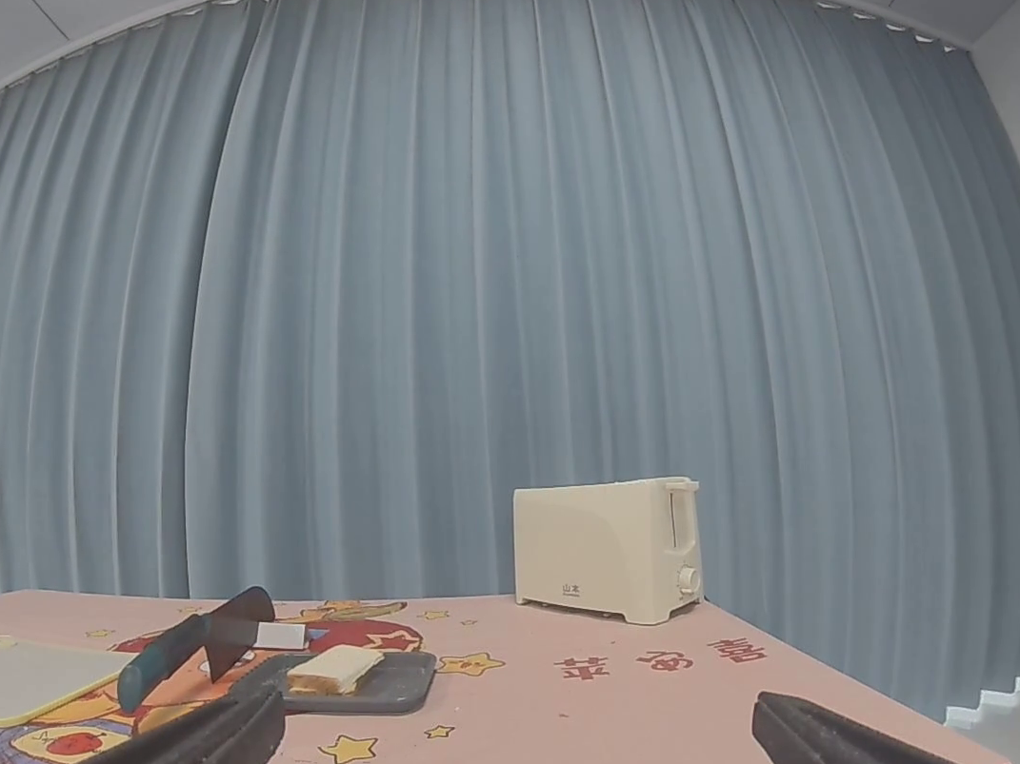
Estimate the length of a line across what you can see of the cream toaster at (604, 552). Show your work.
True size ≈ 23.5 cm
Edge pixels: (515, 557), (698, 548)
Apparent size = √((698 − 515)² + (557 − 548)²) = 183 px
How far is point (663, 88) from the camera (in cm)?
129.7
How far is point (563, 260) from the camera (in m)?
1.256
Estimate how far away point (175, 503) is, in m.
1.176
